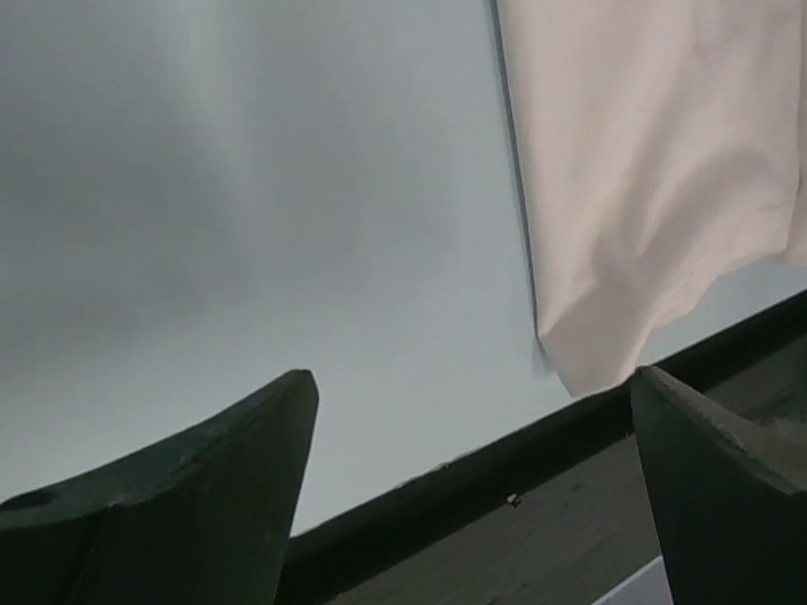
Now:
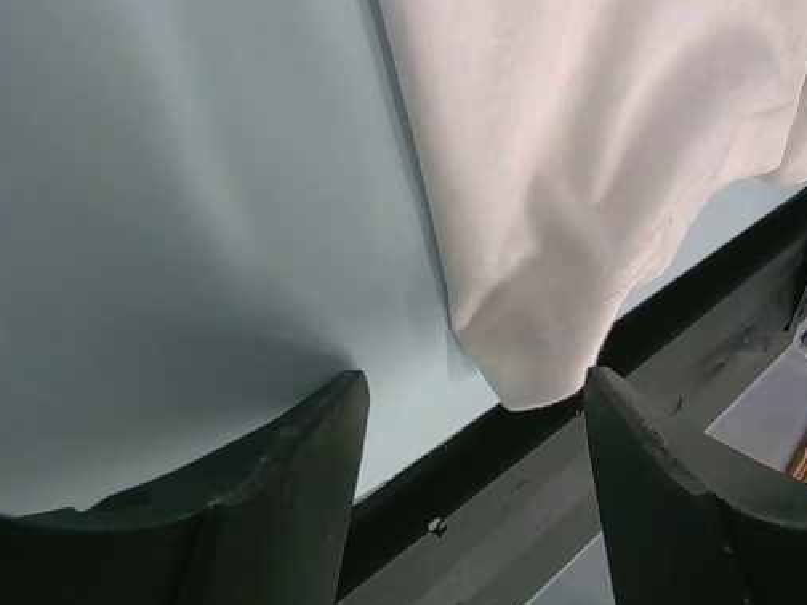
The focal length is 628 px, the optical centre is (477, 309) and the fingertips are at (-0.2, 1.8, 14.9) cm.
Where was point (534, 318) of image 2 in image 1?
[593, 329]
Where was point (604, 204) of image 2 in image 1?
[644, 257]
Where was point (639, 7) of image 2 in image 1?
[667, 135]
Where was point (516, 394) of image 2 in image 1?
[580, 385]
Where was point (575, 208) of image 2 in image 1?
[624, 258]
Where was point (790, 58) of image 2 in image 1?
[784, 171]
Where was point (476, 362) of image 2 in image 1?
[553, 362]
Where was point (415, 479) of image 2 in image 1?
[498, 458]
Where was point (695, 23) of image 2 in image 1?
[708, 146]
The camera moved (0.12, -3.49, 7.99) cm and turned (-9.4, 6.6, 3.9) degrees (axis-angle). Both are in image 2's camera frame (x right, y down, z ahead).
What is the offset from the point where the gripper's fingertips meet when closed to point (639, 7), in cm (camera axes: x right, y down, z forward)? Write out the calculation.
In image 1: (667, 135)
Lens distortion: small
Corrected for the turn = (667, 135) rotated by (9.4, -6.6, -3.9) degrees = (583, 13)
Parallax in x = 583 - 639 = -56 px
Pixels from centre = 583 - 477 = 106 px
Depth = (focal length * move right - pixels from centre * move ahead) / parallax = (628 * 0.12 - 106 * 7.99) / (-56) = (75.36 - 846.94) / (-56) = -771.58 / (-56) = 13.8 cm
Right of the camera = (x - centre x) * depth / focal length = (639 - 477) * 13.8 / 628 = 3.6 cm
Down from the camera = (y - centre y) * depth / focal length = (7 - 309) * 13.8 / 628 = -6.6 cm
From the fingertips = (right, down, depth) - fingertips = (3.6, -6.6, 13.8) - (-0.2, 1.8, 14.9) = (3.8, -8.4, -1.1) cm
If I closed now, would that point be between the fingertips? no
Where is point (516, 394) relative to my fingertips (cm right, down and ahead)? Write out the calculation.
In image 1: (580, 385)
Lens distortion: small
Corrected for the turn = (580, 385) rotated by (9.4, -6.6, -3.9) degrees = (508, 277)
Parallax in y = 277 - 394 = -117 px
Pixels from centre = 277 - 309 = -32 px
Depth = (focal length * move down - pixels from centre * move ahead) / parallax = (628 * (-3.49) - (-32) * 7.99) / (-117) = (-2191.72 - (-255.68)) / (-117) = -1936.04 / (-117) = 16.5 cm
Right of the camera = (x - centre x) * depth / focal length = (516 - 477) * 16.5 / 628 = 1.0 cm
Down from the camera = (y - centre y) * depth / focal length = (394 - 309) * 16.5 / 628 = 2.2 cm
From the fingertips = (right, down, depth) - fingertips = (1.0, 2.2, 16.5) - (-0.2, 1.8, 14.9) = (1.2, 0.4, 1.6) cm
If I closed now, would that point be between the fingertips? maybe
